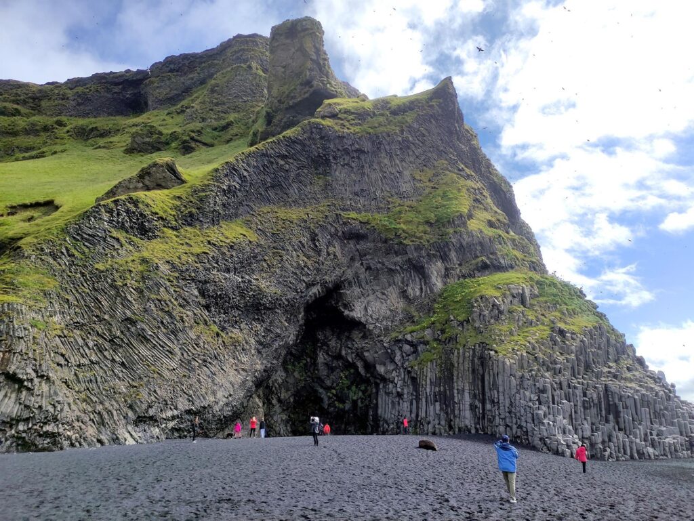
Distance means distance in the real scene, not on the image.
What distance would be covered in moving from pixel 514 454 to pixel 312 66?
64.9 metres

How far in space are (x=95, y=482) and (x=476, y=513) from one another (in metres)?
11.3

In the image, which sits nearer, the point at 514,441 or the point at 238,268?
the point at 514,441

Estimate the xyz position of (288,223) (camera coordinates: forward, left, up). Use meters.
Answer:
(46.44, 5.52, 3.45)

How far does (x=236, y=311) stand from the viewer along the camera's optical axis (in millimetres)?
37875

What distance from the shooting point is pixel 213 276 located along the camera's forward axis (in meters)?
37.7

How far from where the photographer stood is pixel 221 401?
33.1m

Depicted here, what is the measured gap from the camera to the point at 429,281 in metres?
47.6

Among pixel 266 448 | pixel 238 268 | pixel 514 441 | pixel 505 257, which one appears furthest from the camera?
pixel 505 257

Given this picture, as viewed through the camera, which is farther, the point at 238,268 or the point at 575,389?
the point at 238,268

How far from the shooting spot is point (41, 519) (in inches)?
421

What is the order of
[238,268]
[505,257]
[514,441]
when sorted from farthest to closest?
[505,257]
[238,268]
[514,441]

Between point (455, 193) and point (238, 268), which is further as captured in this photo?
point (455, 193)

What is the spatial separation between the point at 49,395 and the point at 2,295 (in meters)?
6.59

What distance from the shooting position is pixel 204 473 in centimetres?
1719

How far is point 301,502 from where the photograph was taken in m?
13.4

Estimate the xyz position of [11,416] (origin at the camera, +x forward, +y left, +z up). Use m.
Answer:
(22.52, 15.34, -7.12)

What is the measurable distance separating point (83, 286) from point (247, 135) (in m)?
53.9

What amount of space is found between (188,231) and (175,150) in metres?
41.3

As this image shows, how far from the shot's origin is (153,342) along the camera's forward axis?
102ft

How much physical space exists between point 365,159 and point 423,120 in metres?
11.5

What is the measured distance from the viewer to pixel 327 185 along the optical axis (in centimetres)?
5219

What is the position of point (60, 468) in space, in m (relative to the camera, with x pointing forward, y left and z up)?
(17.30, 10.05, -7.30)
